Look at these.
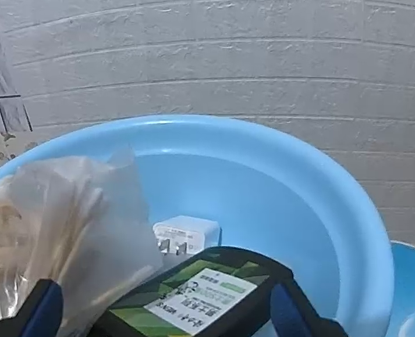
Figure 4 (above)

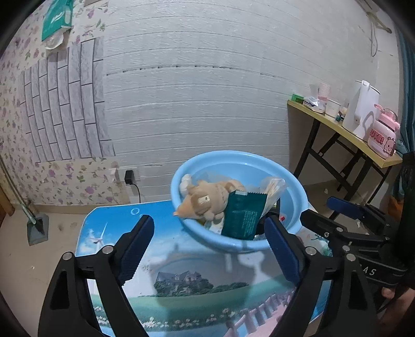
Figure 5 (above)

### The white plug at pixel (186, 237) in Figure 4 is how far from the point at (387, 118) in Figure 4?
roughly 22.4 in

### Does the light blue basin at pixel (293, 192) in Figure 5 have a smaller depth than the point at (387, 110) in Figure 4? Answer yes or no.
yes

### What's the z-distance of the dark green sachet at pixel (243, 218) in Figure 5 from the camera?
roughly 8.0 in

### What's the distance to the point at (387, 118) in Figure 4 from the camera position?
roughly 25.3 in

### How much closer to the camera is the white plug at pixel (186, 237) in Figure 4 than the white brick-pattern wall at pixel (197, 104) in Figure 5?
16.1 in

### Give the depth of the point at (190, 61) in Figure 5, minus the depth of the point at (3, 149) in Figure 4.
-10.5 in

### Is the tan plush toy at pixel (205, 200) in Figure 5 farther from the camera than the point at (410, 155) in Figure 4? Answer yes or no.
no

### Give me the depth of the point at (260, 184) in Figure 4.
roughly 9.8 in

